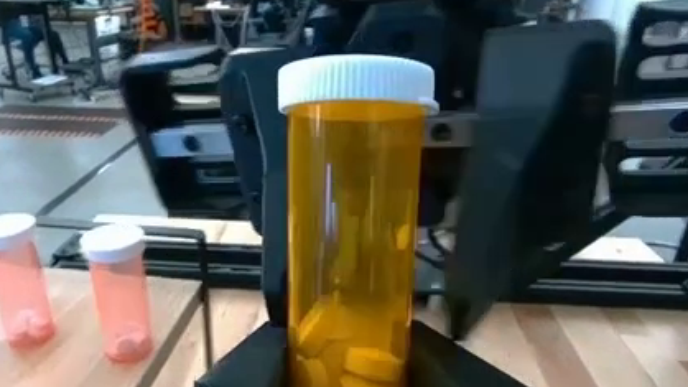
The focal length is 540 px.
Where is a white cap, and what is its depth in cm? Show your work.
Location: (330, 76)
Edge pixels: (278, 82), (433, 84)
Apparent size = √((433 − 278)² + (84 − 82)²) = 155 px
True size ≈ 2.6 cm
Depth = focal length × true size / apparent size = 540 × 2.6 / 155 = 9.1 cm
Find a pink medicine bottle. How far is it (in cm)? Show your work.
Location: (0, 234)
Edge pixels: (0, 215), (24, 346)
Apparent size = √((24 − 0)² + (346 − 215)²) = 133 px
True size ≈ 6.6 cm
Depth = focal length × true size / apparent size = 540 × 6.6 / 133 = 26.8 cm
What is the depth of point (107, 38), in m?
5.233
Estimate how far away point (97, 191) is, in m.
3.176
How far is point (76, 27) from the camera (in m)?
5.265
